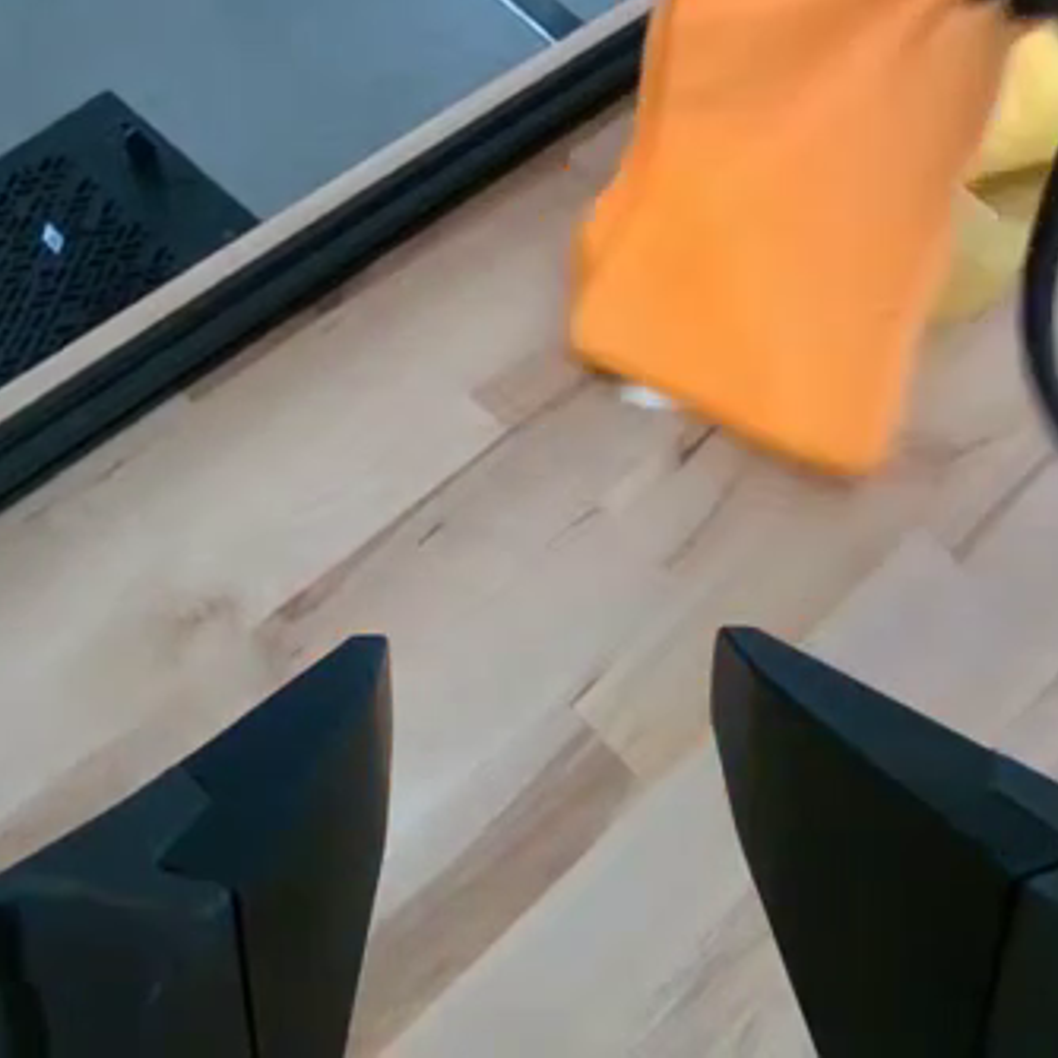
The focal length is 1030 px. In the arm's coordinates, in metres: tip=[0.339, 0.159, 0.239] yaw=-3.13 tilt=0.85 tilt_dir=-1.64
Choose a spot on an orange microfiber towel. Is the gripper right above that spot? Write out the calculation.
Orange microfiber towel: at (787, 201)
Going straight down, the gripper lands at: (425, 924)
Error right in the image ≈ 0.131 m
Error up in the image ≈ 0.245 m
Image right, in the arm's axes = (cos(yaw), sin(yaw)) = (cos(-3.13), sin(-3.13)) = (-1.000, -0.012)
Image up, in the arm's axes = (-sin(yaw), cos(yaw)) = (0.012, -1.000)
Move = error right × image right + error up × image up = 0.131 × (-1.000, -0.012) + 0.245 × (0.012, -1.000) = (-0.128, -0.247) m
Target = tip + move = (0.339, 0.159) + (-0.128, -0.247) = (0.211, -0.088) m
Length of the move = √((-0.128)² + (-0.247)²) = 0.278 m
Lined up (within 0.02 m)? 0.278 ≥ 0.02, so no
